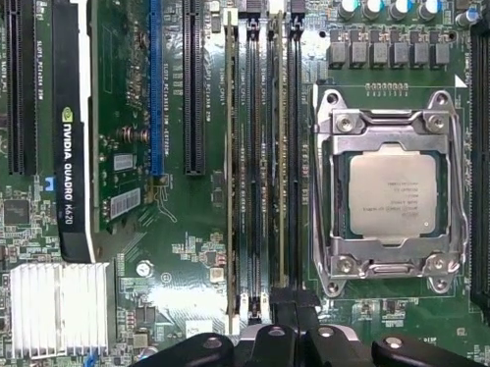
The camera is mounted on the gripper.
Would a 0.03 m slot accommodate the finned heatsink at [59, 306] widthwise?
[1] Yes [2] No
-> 2
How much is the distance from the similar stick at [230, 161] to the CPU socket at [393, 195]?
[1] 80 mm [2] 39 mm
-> 1
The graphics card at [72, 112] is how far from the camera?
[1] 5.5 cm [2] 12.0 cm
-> 2
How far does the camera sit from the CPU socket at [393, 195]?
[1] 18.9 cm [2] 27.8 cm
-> 1
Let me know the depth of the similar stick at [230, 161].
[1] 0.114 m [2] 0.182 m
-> 2
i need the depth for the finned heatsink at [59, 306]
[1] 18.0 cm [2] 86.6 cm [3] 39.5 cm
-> 1
